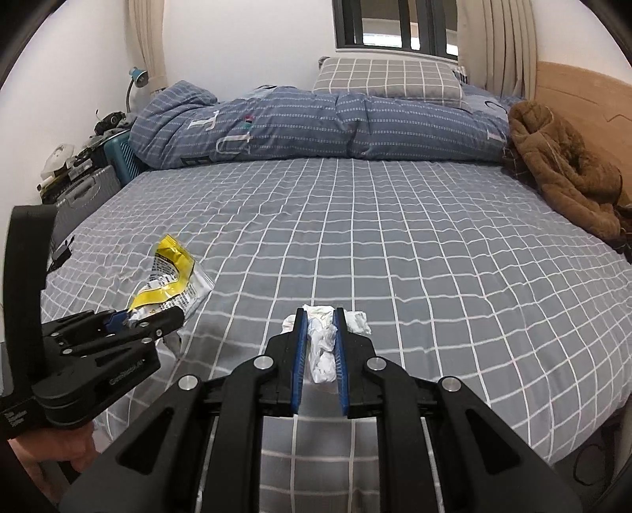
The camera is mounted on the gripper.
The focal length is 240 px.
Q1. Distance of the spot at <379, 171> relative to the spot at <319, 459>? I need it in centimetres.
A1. 69.3 cm

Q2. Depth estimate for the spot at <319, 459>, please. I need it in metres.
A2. 0.149 m

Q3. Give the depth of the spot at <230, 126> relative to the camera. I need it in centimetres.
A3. 73.5 cm

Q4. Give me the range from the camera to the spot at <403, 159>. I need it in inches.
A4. 29.1 in

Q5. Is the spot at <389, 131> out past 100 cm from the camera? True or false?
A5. false

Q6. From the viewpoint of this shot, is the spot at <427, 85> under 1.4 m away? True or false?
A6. true

